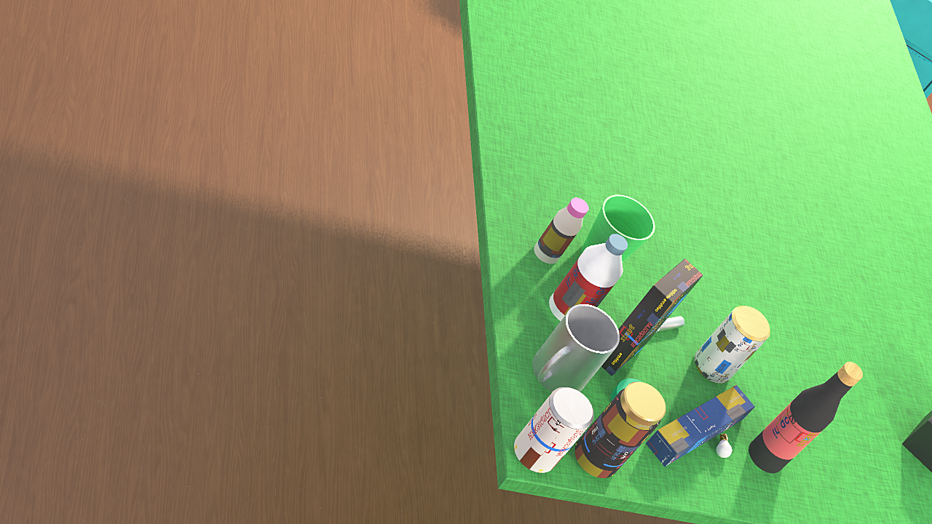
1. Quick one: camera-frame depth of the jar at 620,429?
6.5 feet.
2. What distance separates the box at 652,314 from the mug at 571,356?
0.4 feet.
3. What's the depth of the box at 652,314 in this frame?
6.9 feet.
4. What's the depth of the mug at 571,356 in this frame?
6.8 feet.
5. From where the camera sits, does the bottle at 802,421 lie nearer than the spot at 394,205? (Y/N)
Y.
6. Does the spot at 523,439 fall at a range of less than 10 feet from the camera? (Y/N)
Y.
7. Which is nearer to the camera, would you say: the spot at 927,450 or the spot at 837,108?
The spot at 927,450.
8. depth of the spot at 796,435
7.0 feet.
